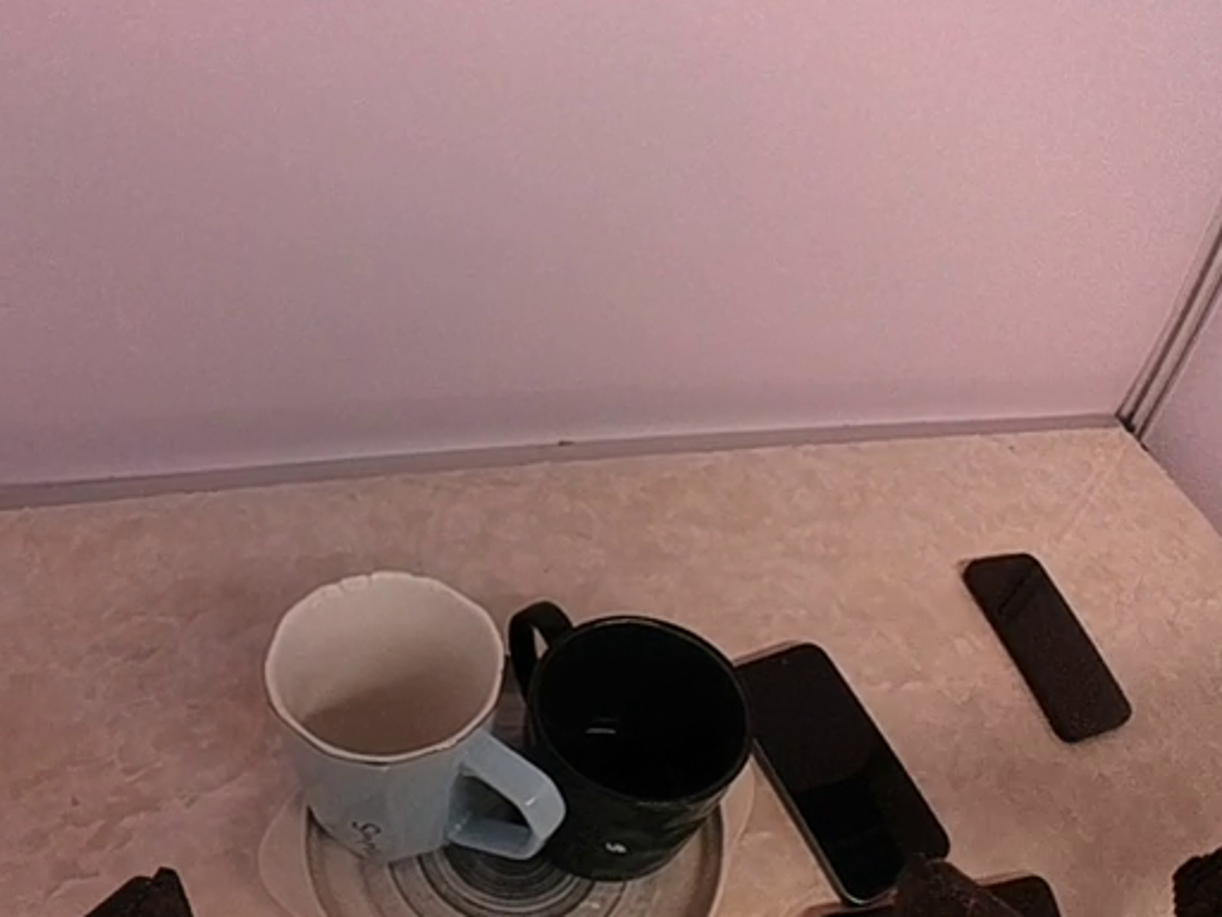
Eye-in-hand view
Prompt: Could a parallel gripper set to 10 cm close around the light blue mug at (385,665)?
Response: Yes

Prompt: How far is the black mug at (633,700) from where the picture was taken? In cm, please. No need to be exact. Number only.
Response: 36

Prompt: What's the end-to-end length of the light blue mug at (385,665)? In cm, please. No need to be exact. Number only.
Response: 11

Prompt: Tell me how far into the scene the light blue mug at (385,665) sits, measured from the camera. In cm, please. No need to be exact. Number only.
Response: 33

